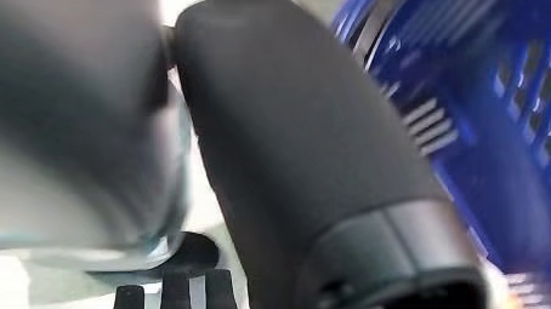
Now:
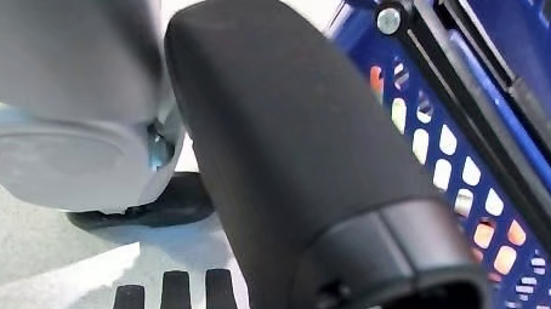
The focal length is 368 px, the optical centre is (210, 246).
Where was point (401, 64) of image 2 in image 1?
hidden
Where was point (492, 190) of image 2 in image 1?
hidden
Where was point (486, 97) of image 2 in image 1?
hidden
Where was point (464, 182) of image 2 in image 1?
hidden
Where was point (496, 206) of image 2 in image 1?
out of view
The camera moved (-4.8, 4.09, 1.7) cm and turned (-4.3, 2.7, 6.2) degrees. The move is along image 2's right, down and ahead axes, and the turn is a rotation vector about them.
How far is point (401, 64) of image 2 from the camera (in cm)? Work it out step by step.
Same point in image 1: hidden, so can't triangulate
Depth by eye ≈ 22.2 cm
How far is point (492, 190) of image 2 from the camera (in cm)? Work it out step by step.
Same point in image 1: hidden, so can't triangulate
Depth by eye ≈ 22.6 cm
